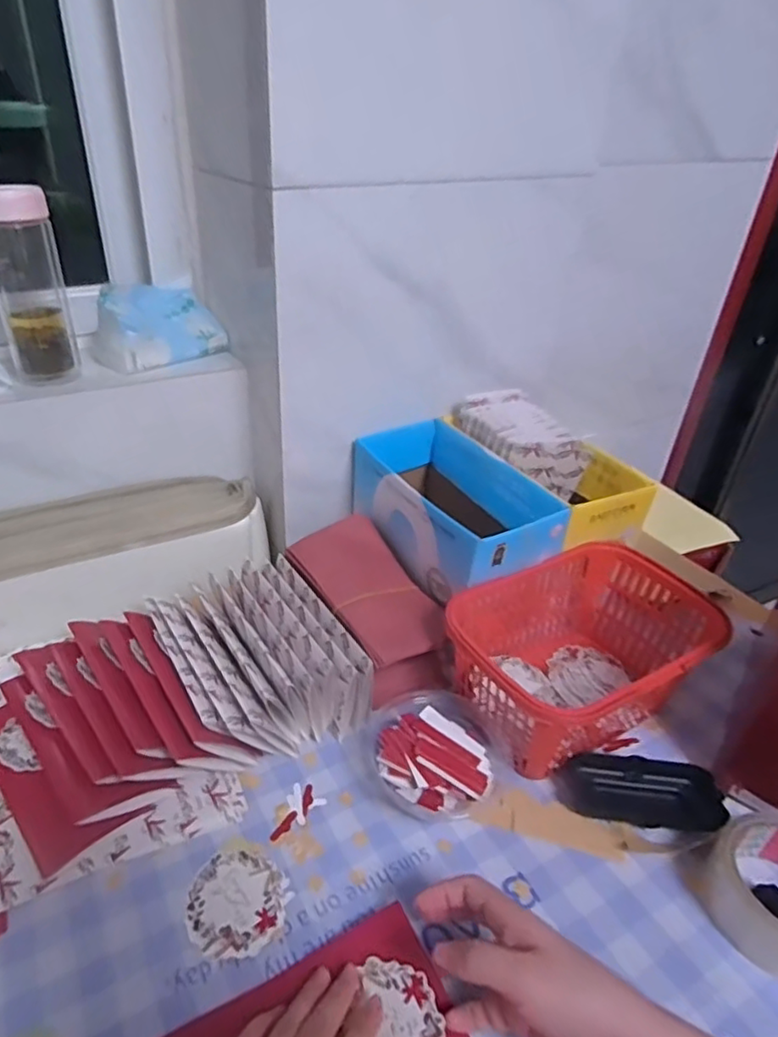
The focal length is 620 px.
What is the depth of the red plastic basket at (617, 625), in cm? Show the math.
Endpoints: (472, 706), (691, 586)
True size: about 22.6 cm
Size in the image = sqrt((691 - 472)^2 + (706 - 586)^2) = 250 px
Depth = focal length * true size / size in the image = 620 * 22.6 / 250 = 56.0 cm
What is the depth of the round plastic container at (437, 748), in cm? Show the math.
Endpoints: (366, 755), (492, 755)
True size: about 10.6 cm
Size in the image = 492 - 366 = 126 px
Depth = focal length * true size / size in the image = 620 * 10.6 / 126 = 52.2 cm
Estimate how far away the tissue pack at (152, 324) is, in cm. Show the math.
Endpoints: (93, 338), (228, 338)
True size: about 15.3 cm
Size in the image = 228 - 93 = 135 px
Depth = focal length * true size / size in the image = 620 * 15.3 / 135 = 70.3 cm
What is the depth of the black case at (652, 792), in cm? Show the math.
Endpoints: (554, 781), (727, 808)
True size: about 14.2 cm
Size in the image = sqrt((727 - 554)^2 + (808 - 781)^2) = 175 px
Depth = focal length * true size / size in the image = 620 * 14.2 / 175 = 50.3 cm
